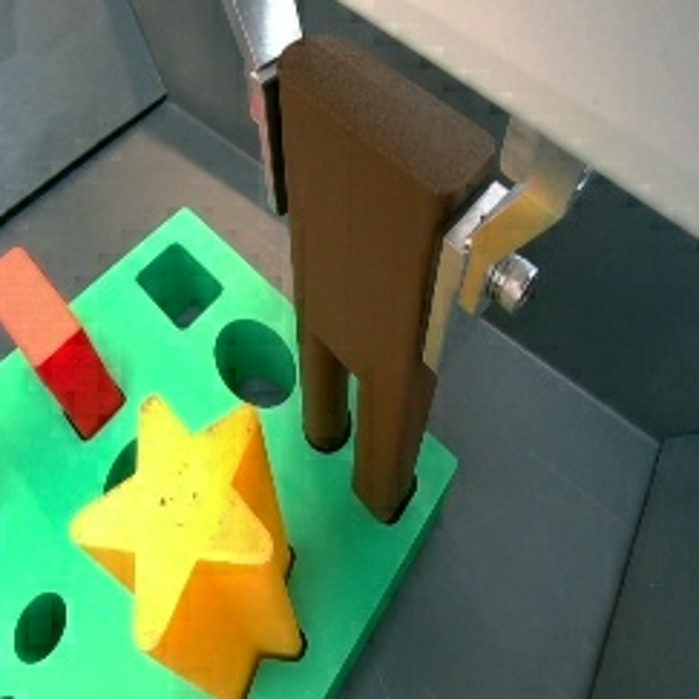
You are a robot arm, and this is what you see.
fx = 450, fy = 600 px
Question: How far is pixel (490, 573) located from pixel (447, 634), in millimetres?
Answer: 37 millimeters

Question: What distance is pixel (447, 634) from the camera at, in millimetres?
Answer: 247 millimeters

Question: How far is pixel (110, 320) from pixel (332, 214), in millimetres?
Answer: 202 millimeters

